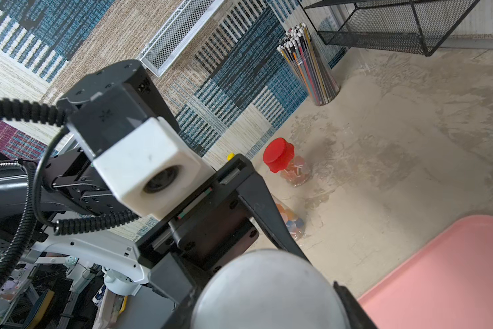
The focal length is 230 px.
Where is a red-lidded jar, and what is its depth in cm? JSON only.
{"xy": [283, 163], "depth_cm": 47.9}
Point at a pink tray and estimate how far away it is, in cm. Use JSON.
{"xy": [484, 306], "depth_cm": 24.6}
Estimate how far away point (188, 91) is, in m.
0.67
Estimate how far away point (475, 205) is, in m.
0.30
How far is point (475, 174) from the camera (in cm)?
31.9
